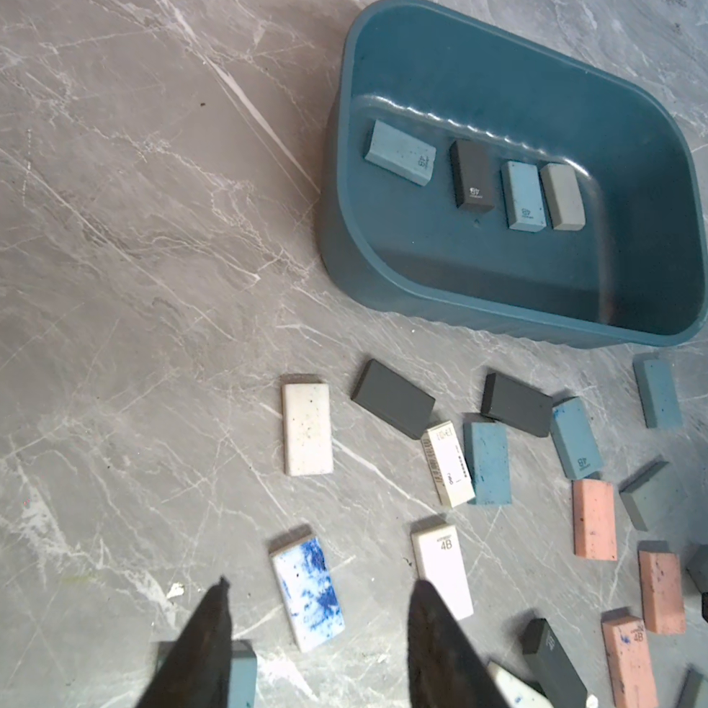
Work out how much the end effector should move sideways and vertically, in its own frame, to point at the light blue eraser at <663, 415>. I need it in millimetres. right: 236 millimetres, down: 111 millimetres
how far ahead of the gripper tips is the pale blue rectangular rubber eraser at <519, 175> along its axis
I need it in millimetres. about 284 millimetres
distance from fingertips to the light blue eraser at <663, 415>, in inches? about 13.3 inches
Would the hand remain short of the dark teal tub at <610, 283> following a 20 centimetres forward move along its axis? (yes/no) yes
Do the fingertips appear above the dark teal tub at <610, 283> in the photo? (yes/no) no
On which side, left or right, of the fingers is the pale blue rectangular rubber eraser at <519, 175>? right
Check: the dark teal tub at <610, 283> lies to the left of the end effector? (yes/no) no
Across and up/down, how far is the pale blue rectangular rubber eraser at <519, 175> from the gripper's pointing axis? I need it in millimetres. right: 136 millimetres, up: 29 millimetres
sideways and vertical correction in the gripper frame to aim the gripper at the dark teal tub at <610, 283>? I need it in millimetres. right: 207 millimetres, down: 39 millimetres
